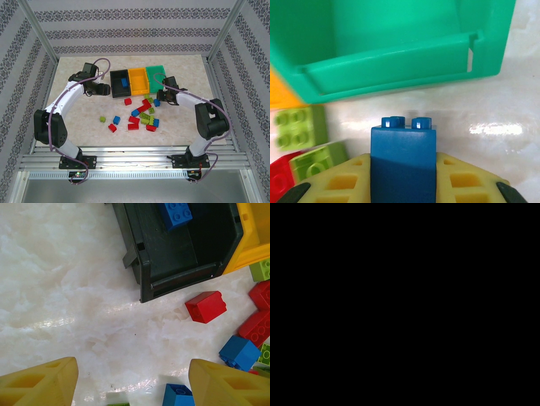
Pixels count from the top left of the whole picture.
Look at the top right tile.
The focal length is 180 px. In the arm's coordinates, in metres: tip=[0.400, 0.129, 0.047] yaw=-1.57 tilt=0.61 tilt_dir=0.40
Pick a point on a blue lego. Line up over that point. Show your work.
Blue lego: pixel (403, 145)
Spot straight below the gripper: (398, 163)
Offset right in the image ≈ 0.007 m
Offset up in the image ≈ 0.013 m
Image right, in the arm's axes = (cos(yaw), sin(yaw)) = (cos(-1.57), sin(-1.57)) = (0.001, -1.000)
Image up, in the arm's axes = (-sin(yaw), cos(yaw)) = (1.000, 0.001)
Move = offset right × image right + offset up × image up = 0.007 × (0.001, -1.000) + 0.013 × (1.000, 0.001) = (0.013, -0.007) m
Target = tip + move = (0.400, 0.129) + (0.013, -0.007) = (0.413, 0.122) m
Distance to move = √(0.013² + (-0.007)²) = 0.015 m
Lined up already (within 0.02 m)? 0.015 < 0.02, so yes
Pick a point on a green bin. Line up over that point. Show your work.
Green bin: pixel (388, 73)
Spot straight below the gripper: (398, 163)
Offset right in the image ≈ -0.005 m
Offset up in the image ≈ 0.049 m
Image right, in the arm's axes = (cos(yaw), sin(yaw)) = (cos(-1.57), sin(-1.57)) = (0.001, -1.000)
Image up, in the arm's axes = (-sin(yaw), cos(yaw)) = (1.000, 0.001)
Move = offset right × image right + offset up × image up = -0.005 × (0.001, -1.000) + 0.049 × (1.000, 0.001) = (0.049, 0.005) m
Target = tip + move = (0.400, 0.129) + (0.049, 0.005) = (0.449, 0.134) m
Distance to move = √(0.049² + 0.005²) = 0.049 m
Lined up already (within 0.02 m)? 0.049 ≥ 0.02, so no
